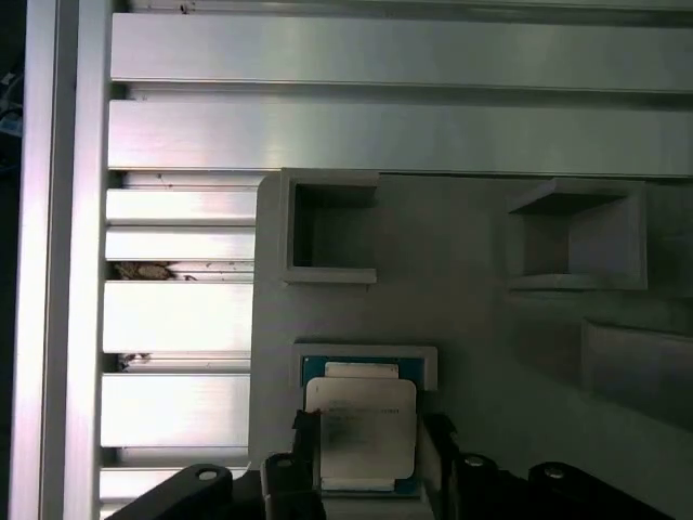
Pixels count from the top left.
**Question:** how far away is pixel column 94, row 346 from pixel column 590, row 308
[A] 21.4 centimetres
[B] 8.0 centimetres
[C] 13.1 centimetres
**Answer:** A

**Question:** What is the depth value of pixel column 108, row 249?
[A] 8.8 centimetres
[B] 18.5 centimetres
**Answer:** B

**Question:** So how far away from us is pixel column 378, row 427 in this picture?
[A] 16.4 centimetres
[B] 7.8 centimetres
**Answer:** A

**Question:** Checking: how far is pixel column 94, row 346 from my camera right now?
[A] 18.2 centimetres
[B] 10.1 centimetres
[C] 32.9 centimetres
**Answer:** A

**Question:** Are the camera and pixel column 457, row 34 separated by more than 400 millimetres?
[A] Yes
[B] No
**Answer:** B

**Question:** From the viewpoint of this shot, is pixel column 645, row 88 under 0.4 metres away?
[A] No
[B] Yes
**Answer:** B

